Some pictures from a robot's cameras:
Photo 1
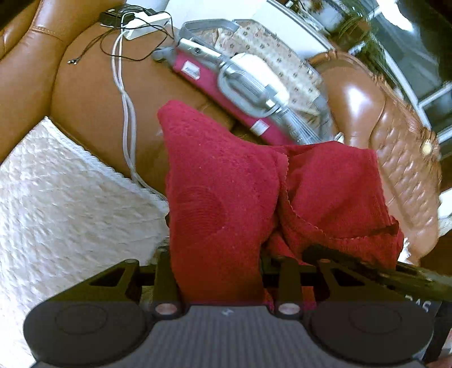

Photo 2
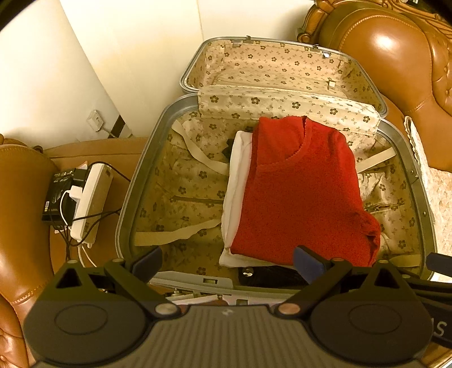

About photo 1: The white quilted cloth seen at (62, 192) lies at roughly 420 mm from the camera.
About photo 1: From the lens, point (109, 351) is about 37 mm away.
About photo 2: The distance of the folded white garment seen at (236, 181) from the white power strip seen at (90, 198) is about 303 mm.
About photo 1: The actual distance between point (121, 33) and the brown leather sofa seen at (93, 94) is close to 215 mm.
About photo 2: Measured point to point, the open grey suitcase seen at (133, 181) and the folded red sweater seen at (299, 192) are 241 mm apart.
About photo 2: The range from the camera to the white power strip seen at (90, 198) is 373 mm.
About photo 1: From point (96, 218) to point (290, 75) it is 767 mm.
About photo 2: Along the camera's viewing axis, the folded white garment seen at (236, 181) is 354 mm out.
